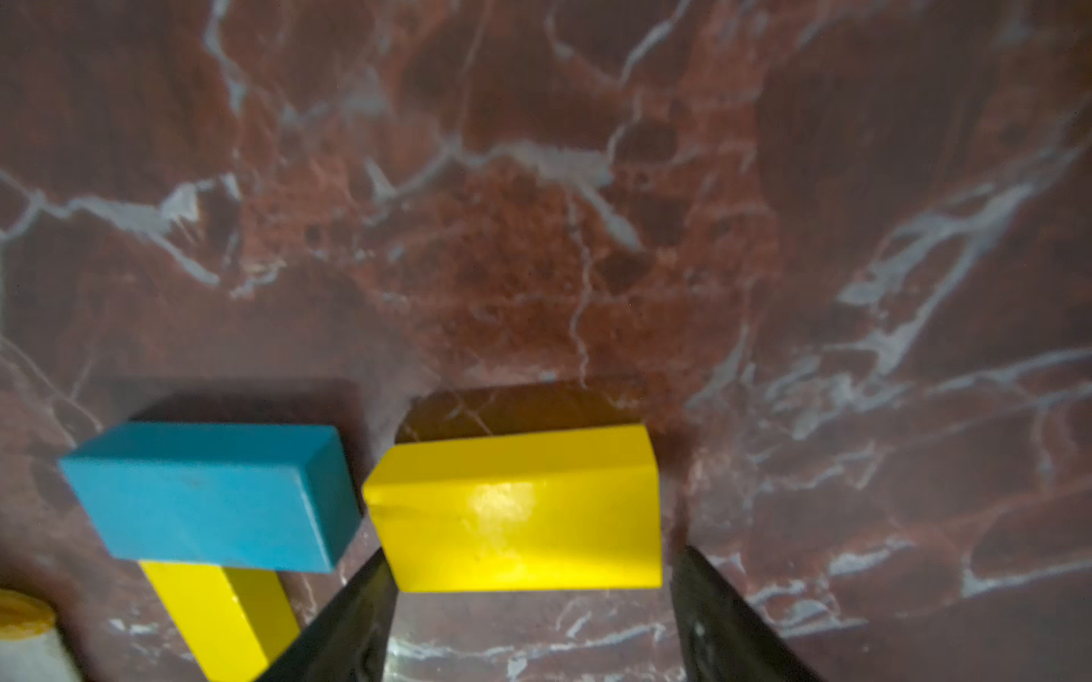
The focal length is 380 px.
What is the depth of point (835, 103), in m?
0.061
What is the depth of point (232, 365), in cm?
9.0
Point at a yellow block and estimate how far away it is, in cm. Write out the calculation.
Position in the image: (536, 510)
Edges: (372, 518), (658, 505)
Size in pixels = sqrt((658 - 372)^2 + (518 - 505)^2) = 286 px
Physical size: about 5.8 cm
Depth = focal length * physical size / size in pixels = 380 * 5.8 / 286 = 7.7 cm
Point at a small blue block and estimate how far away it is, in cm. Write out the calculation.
Position in the image: (240, 495)
Edges: (209, 563), (212, 424)
Size in pixels = sqrt((212 - 209)^2 + (563 - 424)^2) = 139 px
Physical size: about 3.2 cm
Depth = focal length * physical size / size in pixels = 380 * 3.2 / 139 = 8.7 cm
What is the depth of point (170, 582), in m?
0.101
